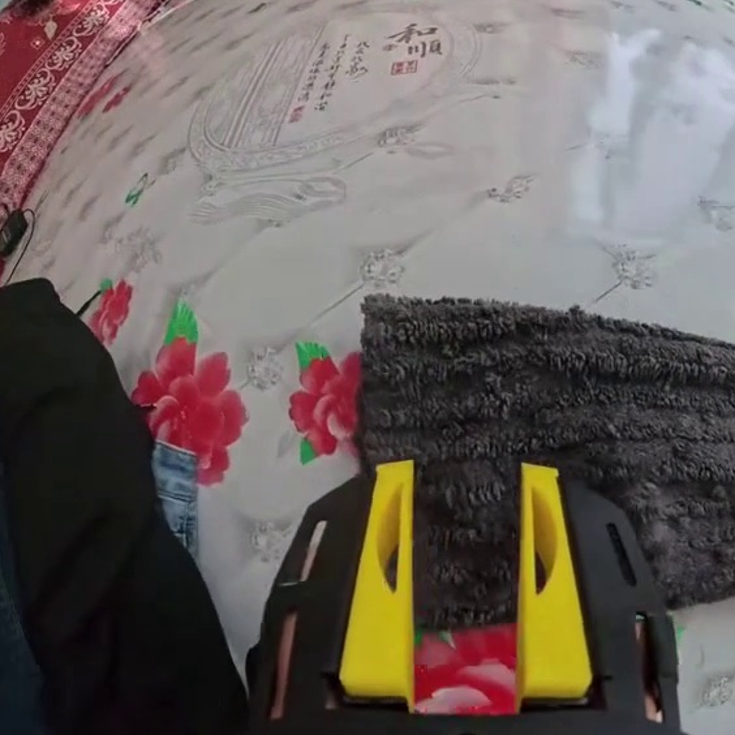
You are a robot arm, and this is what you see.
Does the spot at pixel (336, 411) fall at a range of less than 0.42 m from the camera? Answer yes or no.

yes

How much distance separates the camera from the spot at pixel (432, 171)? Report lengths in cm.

Looks like 30.2 cm.

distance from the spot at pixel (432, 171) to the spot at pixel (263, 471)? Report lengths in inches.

Best guess: 11.0 in.

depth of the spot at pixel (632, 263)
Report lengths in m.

Maybe 0.234 m.

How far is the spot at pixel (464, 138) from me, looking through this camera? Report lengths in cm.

It's 30.4 cm away.

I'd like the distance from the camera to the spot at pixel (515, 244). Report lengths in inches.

The camera is 10.4 in from the spot at pixel (515, 244).

